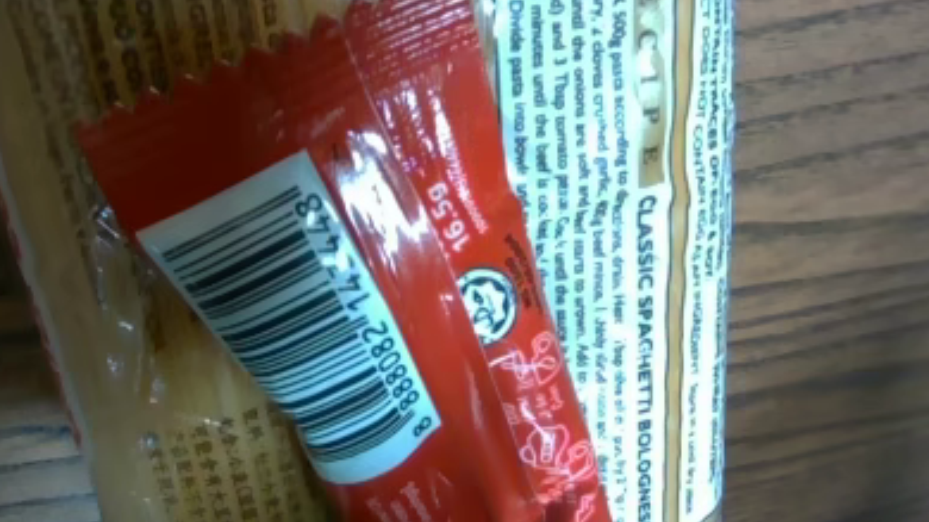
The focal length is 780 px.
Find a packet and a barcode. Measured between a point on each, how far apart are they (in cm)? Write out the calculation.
Packet: pixel (315, 237), depth: about 6.8 cm
Barcode: pixel (256, 256), depth: about 6.8 cm
Gap in the image plane: about 0.5 cm
Depth gap = 6.8 - 6.8 = 0.0 cm
Straight-line distance = sqrt(gap in the image plane^2 + depth gap^2) = sqrt(0.5^2 + 0.0^2) = 0.5 cm
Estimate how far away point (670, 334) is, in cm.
8.8
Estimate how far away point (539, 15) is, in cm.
7.0
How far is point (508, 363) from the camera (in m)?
0.079
